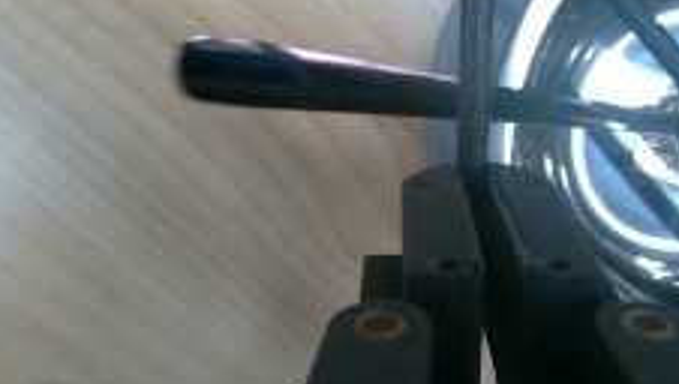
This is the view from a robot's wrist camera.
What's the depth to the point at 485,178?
Around 10.9 cm.
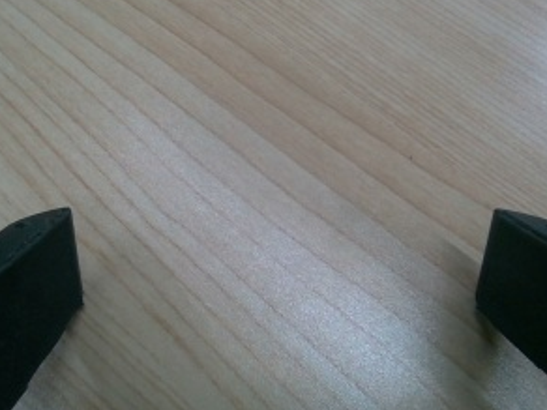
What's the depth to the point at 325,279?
Around 9.8 cm.
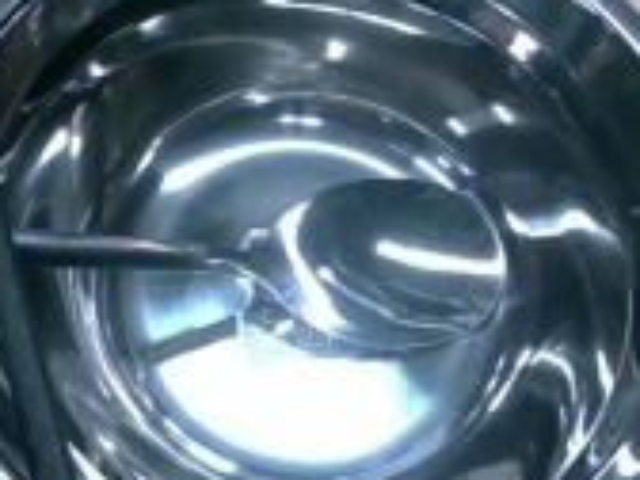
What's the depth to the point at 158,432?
Around 14.8 cm.
